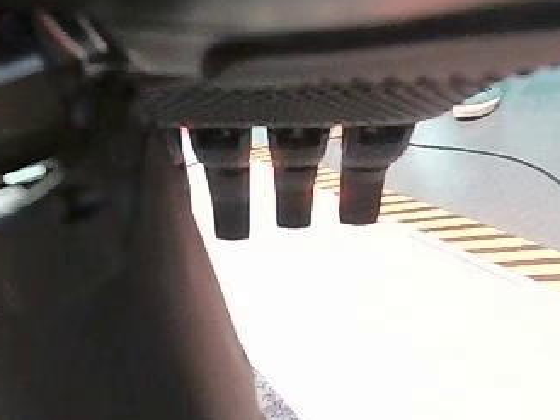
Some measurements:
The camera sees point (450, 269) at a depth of 97.3 centimetres.
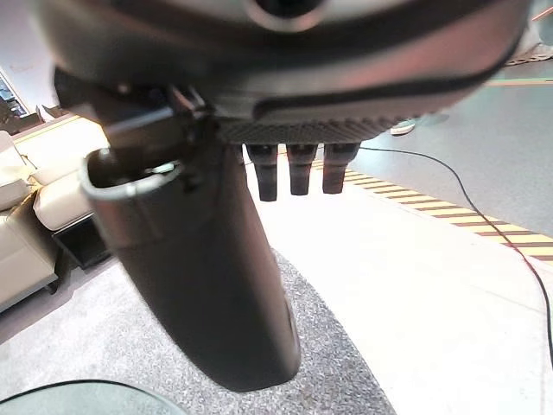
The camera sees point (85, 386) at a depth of 19.4 centimetres.
